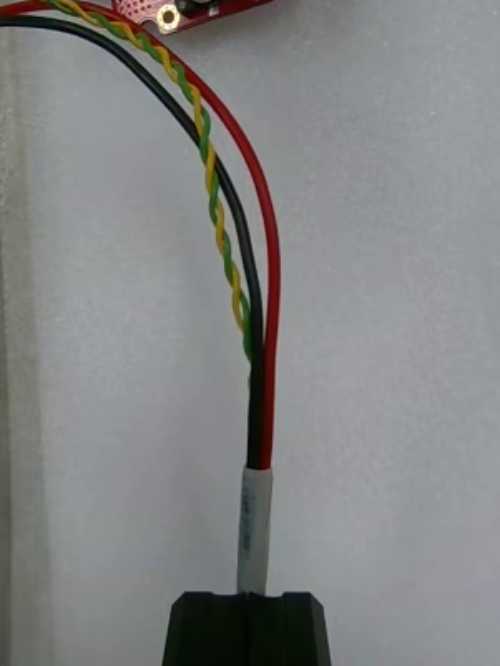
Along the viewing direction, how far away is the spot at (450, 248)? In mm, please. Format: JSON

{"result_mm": 162}

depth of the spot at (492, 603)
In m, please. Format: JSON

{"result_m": 0.173}

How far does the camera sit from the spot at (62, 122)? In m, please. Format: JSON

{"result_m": 0.172}

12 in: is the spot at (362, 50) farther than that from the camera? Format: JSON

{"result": false}

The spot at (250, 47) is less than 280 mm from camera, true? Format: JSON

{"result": true}

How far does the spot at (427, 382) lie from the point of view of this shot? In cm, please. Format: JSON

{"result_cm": 16.8}

